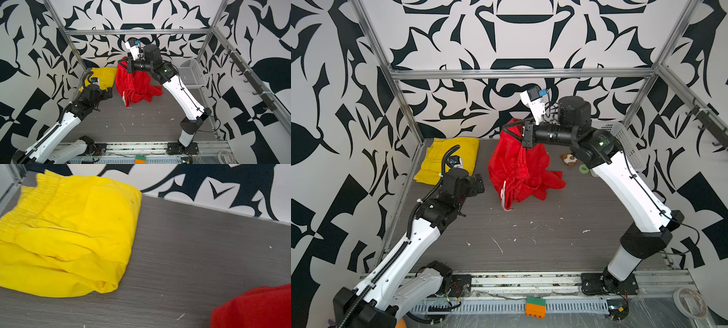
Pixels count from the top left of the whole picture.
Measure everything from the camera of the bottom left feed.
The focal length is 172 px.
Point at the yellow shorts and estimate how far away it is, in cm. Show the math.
Position in the image: (64, 243)
Edges: (35, 294), (61, 176)
Size in pixels = sqrt((61 - 35)^2 + (294 - 176)^2) = 121 px
True size: about 26.2 cm
Distance from the camera = focal length * true size / size in pixels = 172 * 26.2 / 121 = 37.2 cm
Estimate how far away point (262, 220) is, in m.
0.562
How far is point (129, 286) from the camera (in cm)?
37.0
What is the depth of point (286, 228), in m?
0.565
